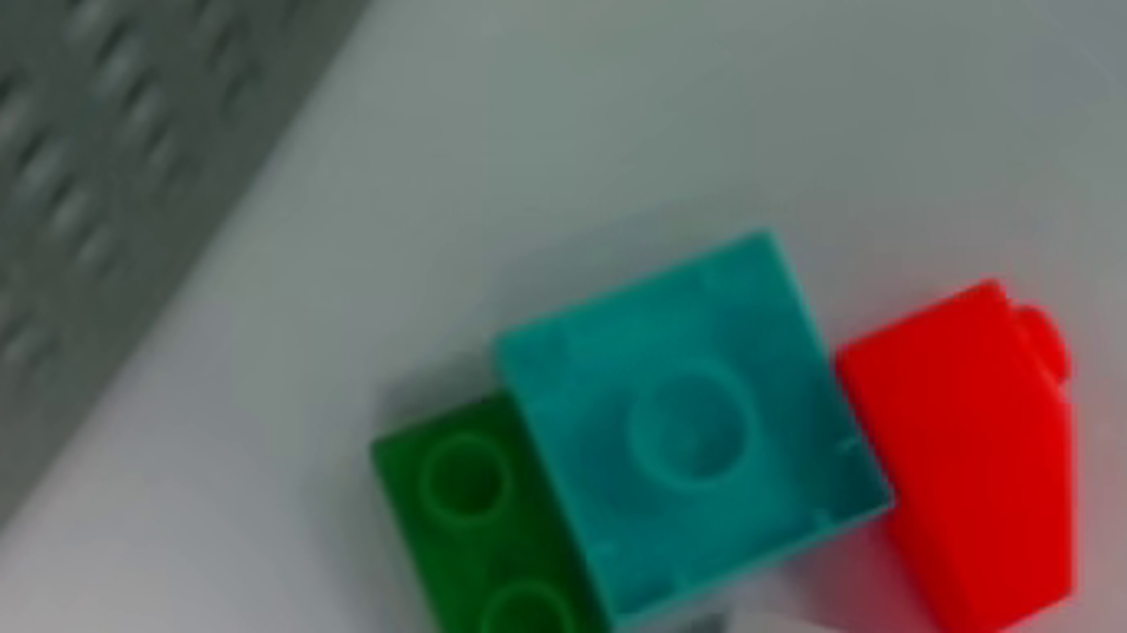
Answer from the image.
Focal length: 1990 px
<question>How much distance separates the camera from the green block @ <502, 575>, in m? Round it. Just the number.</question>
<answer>0.19</answer>
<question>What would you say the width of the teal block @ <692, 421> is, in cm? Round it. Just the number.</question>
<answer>3</answer>
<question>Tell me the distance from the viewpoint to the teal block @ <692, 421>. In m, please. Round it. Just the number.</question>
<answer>0.20</answer>
